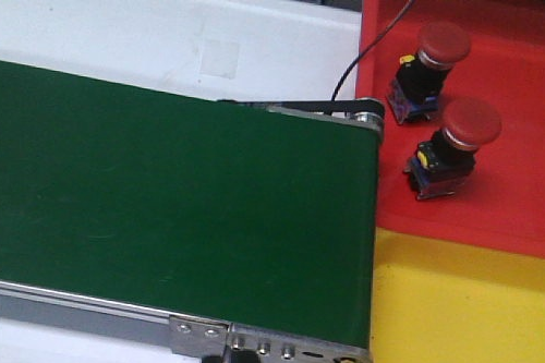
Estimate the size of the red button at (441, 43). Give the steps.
True size ≈ 3.6 cm
Edge pixels: (419, 43), (470, 43)
Size in pixels = 470 − 419 = 51 px
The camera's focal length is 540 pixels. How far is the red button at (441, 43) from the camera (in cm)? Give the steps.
Distance from the camera = focal length × true size ÷ size in pixels = 540 × 3.6 ÷ 51 = 38.1 cm
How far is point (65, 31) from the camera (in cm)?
46.5
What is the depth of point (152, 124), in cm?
34.4
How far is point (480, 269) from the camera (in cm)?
38.2
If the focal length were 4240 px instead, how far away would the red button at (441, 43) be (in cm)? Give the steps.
Distance from the camera = focal length × true size ÷ size in pixels = 4240 × 3.6 ÷ 51 = 299.3 cm
